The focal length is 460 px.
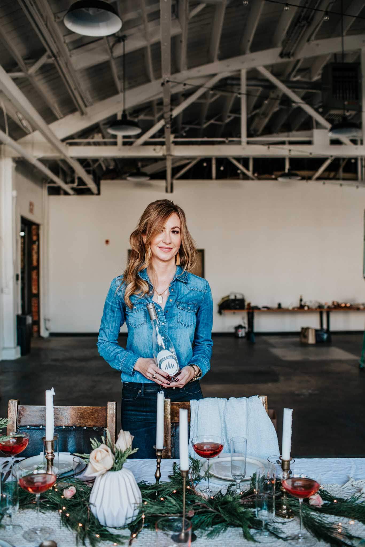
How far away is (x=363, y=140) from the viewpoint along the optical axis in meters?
8.31

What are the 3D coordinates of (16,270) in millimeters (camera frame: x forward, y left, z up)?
(8469, 3025, 63)

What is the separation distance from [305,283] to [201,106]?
4898 mm

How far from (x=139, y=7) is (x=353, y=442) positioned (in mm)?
5327

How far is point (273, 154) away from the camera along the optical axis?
833 cm

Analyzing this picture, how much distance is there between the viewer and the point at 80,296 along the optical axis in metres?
11.2

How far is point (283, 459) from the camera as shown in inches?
49.2

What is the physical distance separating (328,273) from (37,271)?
704 cm

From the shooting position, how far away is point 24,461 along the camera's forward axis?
1561 millimetres

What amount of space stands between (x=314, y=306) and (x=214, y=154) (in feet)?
15.2

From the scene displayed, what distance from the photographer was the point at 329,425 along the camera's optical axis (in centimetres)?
447

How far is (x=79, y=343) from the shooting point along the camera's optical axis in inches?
397

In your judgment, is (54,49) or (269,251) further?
(269,251)

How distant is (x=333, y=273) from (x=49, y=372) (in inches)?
294

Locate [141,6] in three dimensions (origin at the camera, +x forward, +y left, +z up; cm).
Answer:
(545, 48, 314)

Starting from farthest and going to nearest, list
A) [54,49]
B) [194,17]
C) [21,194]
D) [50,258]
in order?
[50,258] > [21,194] > [194,17] > [54,49]

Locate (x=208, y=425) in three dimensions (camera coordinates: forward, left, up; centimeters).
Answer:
(179, -10, -59)

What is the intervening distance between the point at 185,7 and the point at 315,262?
743 centimetres

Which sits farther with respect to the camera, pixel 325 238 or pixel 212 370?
pixel 325 238

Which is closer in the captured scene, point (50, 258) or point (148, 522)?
point (148, 522)

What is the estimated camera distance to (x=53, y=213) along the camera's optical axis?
11.2 meters

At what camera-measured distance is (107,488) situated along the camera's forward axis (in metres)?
1.15

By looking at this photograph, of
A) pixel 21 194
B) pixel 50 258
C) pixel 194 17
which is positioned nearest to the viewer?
pixel 194 17
